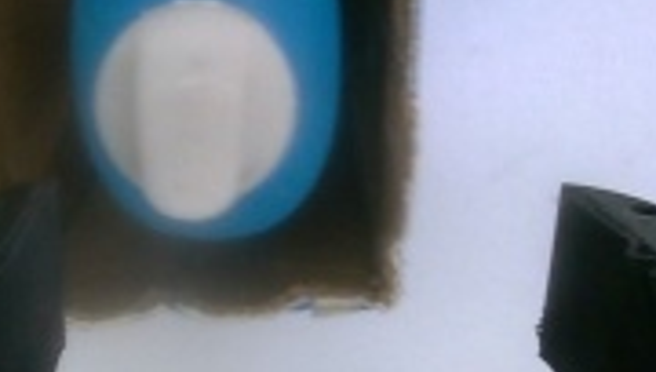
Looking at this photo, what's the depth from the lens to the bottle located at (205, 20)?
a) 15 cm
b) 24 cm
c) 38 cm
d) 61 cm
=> a)
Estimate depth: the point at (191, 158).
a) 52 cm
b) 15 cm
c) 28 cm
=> b)
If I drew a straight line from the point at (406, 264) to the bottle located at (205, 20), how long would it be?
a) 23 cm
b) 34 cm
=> a)
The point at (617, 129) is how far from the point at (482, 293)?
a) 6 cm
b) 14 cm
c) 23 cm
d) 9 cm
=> d)
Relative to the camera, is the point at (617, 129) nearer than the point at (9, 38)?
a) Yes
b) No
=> b)
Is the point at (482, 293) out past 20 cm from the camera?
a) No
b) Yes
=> b)
